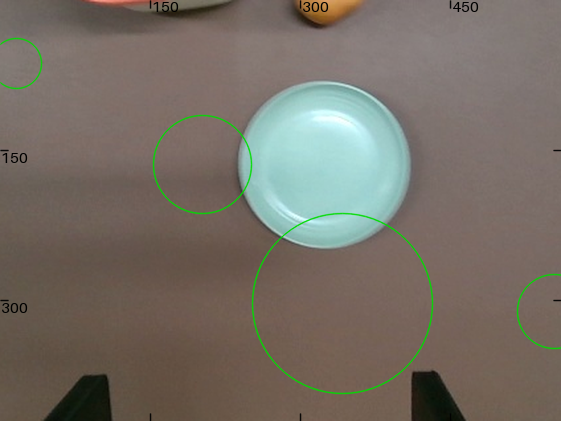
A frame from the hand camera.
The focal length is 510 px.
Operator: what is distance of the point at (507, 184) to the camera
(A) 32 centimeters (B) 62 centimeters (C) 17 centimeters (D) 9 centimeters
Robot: B
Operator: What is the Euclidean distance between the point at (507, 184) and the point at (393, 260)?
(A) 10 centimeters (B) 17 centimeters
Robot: B
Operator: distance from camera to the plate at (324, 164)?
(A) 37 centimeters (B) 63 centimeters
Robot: B
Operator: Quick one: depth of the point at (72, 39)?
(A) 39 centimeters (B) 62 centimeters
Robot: B
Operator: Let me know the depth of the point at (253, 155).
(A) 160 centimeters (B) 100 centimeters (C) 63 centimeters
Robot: C
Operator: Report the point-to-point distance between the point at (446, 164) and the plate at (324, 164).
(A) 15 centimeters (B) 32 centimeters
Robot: A
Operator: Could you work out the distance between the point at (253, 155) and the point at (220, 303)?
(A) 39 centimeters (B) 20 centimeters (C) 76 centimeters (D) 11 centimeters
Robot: B
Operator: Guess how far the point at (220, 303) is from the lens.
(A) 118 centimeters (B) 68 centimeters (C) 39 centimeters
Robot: B
